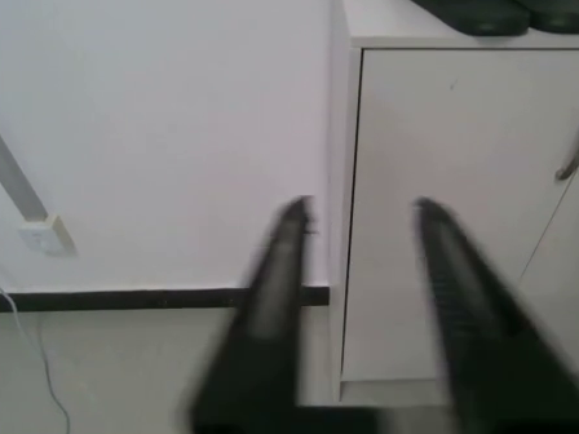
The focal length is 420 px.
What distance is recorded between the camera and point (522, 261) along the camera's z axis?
1.570ft

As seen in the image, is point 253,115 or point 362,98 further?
point 253,115

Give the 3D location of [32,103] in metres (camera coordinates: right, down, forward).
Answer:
(-0.359, -0.159, 0.630)

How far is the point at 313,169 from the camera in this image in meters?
0.689

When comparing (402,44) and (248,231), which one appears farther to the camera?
(248,231)

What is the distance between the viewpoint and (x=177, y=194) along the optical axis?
730 mm

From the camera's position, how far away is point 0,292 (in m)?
0.894

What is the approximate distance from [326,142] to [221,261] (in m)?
0.336

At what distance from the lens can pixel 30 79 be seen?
0.606 meters

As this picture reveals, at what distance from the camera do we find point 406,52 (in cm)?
31.8

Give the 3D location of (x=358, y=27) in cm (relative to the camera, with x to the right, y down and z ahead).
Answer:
(5.2, -14.3, 31.6)

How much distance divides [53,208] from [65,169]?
0.092 meters

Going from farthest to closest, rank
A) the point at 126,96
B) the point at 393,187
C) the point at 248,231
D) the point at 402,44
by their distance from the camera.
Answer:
the point at 248,231
the point at 126,96
the point at 393,187
the point at 402,44

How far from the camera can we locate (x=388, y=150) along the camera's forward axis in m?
0.375

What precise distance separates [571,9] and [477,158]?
0.136 meters

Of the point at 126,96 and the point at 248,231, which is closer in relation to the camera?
the point at 126,96

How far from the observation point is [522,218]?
43.3 centimetres

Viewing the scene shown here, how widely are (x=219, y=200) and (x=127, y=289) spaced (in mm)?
317

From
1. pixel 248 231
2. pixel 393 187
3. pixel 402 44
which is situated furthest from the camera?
pixel 248 231

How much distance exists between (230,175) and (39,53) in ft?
0.970

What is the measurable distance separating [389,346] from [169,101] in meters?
0.481

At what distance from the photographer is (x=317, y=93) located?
1.983 feet

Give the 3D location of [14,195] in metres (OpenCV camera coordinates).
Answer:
(-0.440, -0.034, 0.720)
